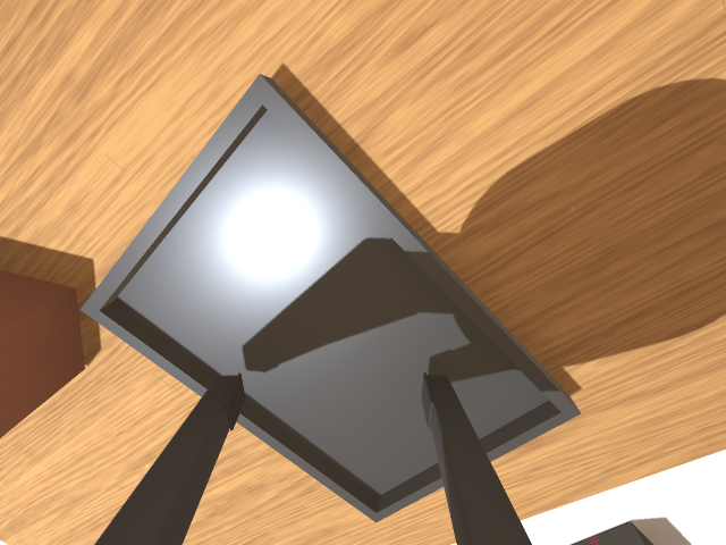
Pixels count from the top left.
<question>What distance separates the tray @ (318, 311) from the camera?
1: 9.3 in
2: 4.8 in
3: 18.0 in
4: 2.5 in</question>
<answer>2: 4.8 in</answer>
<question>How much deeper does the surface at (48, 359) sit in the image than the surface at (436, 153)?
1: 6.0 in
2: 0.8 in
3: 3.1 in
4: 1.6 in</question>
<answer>2: 0.8 in</answer>
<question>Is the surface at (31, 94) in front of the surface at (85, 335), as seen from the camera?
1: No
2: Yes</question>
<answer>2: Yes</answer>
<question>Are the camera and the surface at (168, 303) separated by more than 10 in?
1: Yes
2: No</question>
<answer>2: No</answer>
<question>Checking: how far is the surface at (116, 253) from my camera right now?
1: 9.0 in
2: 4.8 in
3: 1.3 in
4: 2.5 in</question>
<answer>2: 4.8 in</answer>
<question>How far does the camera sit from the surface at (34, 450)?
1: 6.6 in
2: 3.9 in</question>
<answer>1: 6.6 in</answer>
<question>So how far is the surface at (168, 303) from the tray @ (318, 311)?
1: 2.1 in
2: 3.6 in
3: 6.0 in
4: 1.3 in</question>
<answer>1: 2.1 in</answer>
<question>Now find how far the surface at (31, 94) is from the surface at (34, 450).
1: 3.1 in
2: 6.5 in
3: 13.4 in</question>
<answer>2: 6.5 in</answer>
